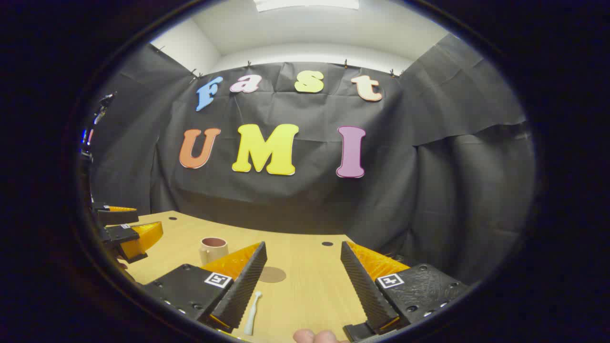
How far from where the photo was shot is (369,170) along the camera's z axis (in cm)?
75.7

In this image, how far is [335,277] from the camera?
353 millimetres

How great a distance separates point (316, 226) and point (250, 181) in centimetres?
43.9

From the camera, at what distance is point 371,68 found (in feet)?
3.001

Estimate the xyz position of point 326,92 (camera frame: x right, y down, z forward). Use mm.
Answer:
(134, -629, 875)

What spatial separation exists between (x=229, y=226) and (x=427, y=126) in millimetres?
1298

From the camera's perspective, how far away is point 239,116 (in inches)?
33.28

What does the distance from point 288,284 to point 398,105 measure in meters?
1.209

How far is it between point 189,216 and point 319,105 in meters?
1.156

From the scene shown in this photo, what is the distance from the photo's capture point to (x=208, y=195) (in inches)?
29.68

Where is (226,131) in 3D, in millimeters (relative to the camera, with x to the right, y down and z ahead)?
(-507, -314, 830)

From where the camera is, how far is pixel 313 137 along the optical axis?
2.616 ft

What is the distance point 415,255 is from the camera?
566mm

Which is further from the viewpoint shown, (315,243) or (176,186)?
(176,186)

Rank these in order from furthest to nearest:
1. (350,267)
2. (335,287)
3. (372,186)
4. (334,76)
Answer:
(334,76), (372,186), (335,287), (350,267)

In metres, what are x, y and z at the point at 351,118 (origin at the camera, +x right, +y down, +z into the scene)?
(0.262, -0.380, 0.810)

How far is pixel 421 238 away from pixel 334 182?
1.999 ft

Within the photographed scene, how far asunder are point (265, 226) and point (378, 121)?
931mm

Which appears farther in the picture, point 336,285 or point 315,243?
point 315,243

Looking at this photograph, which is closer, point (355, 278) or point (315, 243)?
point (355, 278)

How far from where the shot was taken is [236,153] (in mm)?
800

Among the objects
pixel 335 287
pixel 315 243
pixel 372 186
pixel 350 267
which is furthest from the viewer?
pixel 372 186

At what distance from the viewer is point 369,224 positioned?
2.379ft
